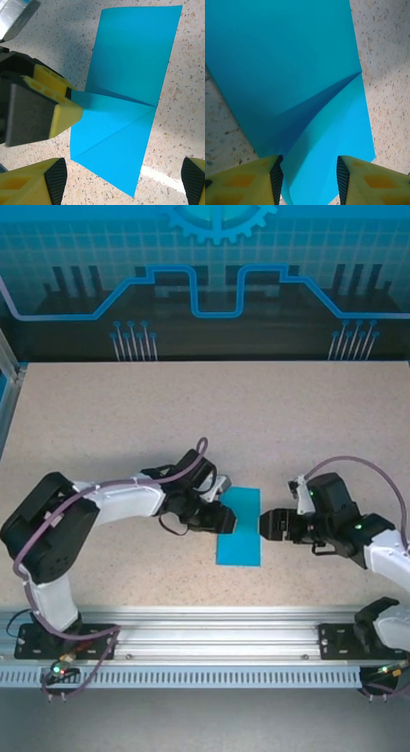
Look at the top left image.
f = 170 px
What left/right and up/down correction puts the sheet located at 134,55 dead ahead of the jaws?
Right 1.2cm, up 3.9cm.

